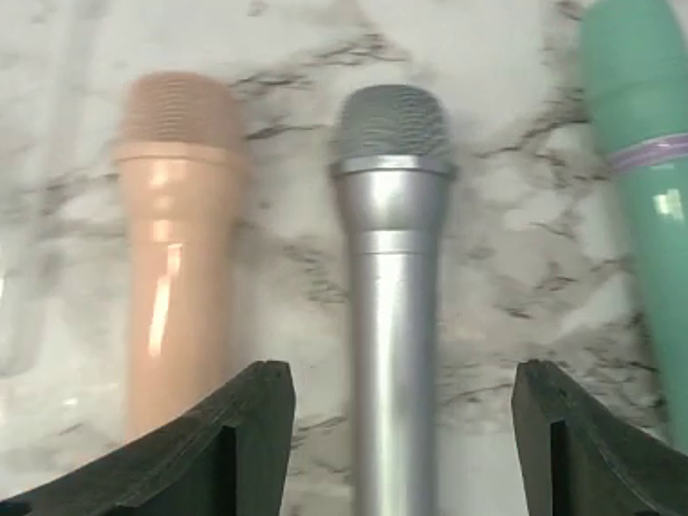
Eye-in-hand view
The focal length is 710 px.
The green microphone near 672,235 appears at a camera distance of 0.258 metres.
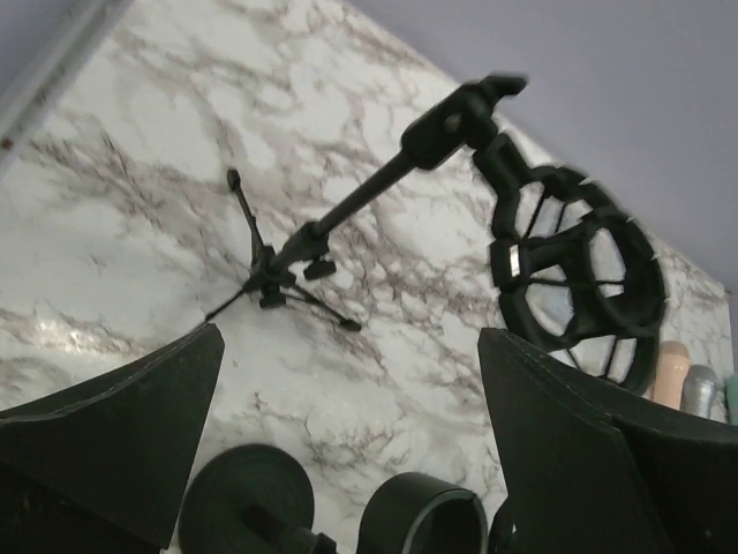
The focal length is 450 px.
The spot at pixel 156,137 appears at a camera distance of 0.408 metres.
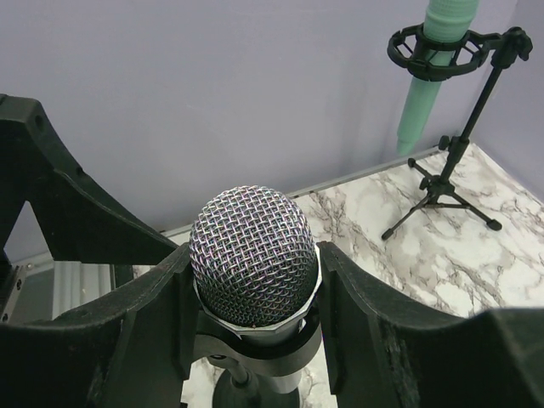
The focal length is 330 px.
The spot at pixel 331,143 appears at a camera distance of 0.616 metres.
